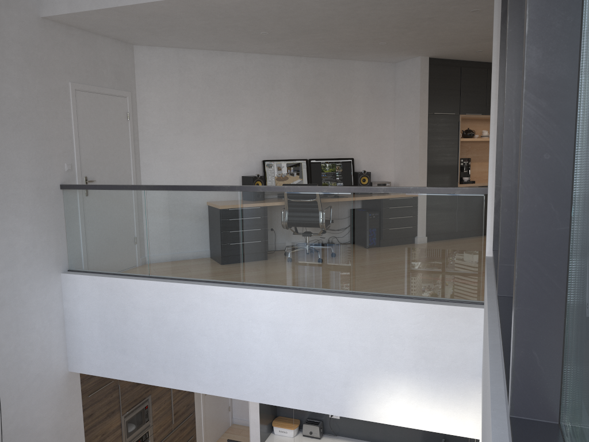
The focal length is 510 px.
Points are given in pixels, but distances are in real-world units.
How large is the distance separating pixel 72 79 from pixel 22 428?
3.47 m

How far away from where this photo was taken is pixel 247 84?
22.4 feet

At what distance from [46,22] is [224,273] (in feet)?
9.81

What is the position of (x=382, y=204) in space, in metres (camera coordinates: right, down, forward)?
(0.71, -0.13, 4.08)

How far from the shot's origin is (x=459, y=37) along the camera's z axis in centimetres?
607

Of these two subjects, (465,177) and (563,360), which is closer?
(563,360)

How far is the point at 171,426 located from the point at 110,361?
2.55m

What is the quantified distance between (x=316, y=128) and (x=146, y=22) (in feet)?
9.58

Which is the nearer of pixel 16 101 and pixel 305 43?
pixel 16 101

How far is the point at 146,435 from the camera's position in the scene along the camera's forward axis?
6667 mm

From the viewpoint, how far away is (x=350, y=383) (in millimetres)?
4270

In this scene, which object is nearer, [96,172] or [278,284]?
[278,284]

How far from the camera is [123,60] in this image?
19.7 feet

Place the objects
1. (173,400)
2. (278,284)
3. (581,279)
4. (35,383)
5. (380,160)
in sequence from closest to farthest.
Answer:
(581,279)
(278,284)
(35,383)
(173,400)
(380,160)

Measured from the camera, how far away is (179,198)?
186 inches

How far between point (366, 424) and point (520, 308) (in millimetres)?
6065

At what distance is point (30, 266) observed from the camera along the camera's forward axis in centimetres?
485

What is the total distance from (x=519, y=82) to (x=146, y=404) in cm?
601

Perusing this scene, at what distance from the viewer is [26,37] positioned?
15.5 feet

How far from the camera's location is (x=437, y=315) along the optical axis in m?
3.95

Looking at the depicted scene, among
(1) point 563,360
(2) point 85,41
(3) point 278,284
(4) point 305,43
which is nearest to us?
(1) point 563,360

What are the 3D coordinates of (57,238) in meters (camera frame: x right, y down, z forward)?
(-2.39, 0.18, 5.15)

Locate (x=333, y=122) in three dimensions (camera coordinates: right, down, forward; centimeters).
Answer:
(57, -143, 744)
